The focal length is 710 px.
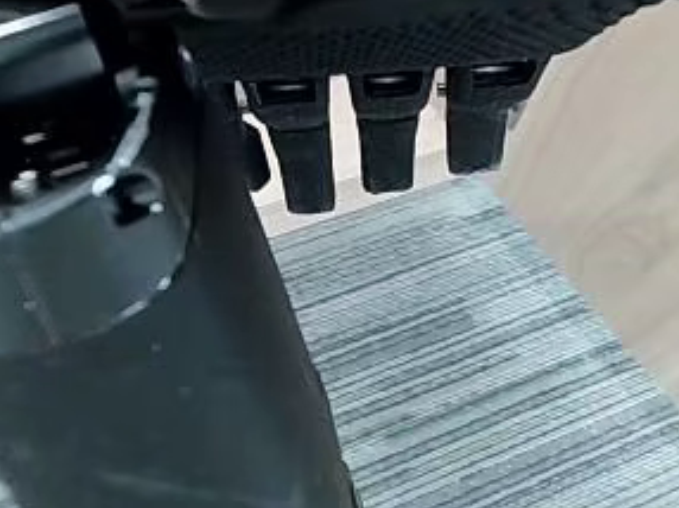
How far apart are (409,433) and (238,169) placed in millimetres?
542

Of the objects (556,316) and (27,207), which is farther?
(556,316)

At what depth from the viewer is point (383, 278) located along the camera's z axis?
2.130 ft

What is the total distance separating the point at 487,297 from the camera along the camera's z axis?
65.0 centimetres

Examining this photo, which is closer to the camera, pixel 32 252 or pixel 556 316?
pixel 32 252

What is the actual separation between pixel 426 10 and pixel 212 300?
3.2 cm

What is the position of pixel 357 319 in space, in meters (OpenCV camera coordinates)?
(0.014, 0.057, 0.630)

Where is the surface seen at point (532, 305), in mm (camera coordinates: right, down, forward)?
(172, 45, 650)

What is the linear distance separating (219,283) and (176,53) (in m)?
0.022

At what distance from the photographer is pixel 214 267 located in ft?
0.223

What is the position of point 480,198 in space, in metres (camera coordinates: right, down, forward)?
(0.134, -0.054, 0.692)

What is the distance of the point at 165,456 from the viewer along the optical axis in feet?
0.236

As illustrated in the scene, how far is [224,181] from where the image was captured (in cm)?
7.1

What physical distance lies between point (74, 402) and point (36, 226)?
1.8 cm

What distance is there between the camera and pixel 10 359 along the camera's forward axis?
0.206ft

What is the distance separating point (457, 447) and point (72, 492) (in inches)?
21.53

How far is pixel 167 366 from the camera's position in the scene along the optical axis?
6.7cm

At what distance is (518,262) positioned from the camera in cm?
66.7

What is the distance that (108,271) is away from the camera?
0.061 m
